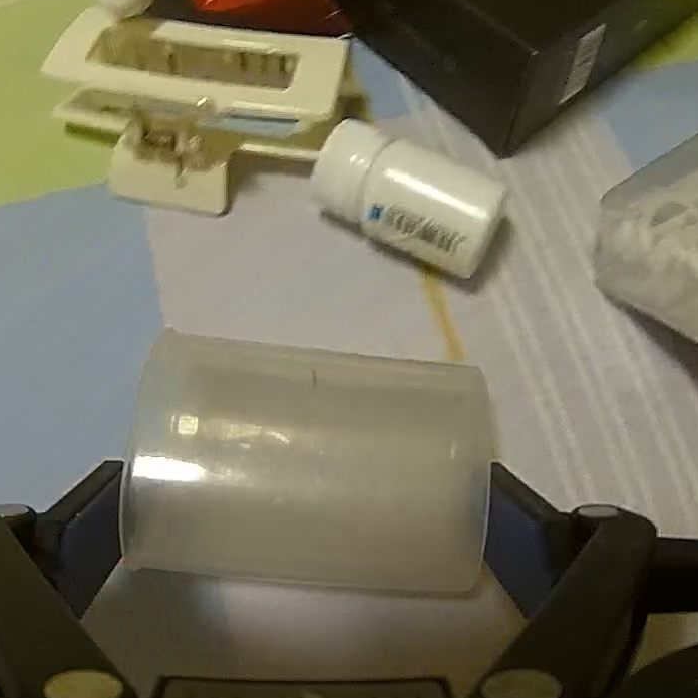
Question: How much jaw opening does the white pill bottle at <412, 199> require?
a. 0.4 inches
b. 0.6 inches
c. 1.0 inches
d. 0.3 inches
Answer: c. 1.0 inches

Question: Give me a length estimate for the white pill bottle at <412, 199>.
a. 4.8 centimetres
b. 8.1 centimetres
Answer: a. 4.8 centimetres

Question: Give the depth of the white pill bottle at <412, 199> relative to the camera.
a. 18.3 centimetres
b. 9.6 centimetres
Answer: a. 18.3 centimetres

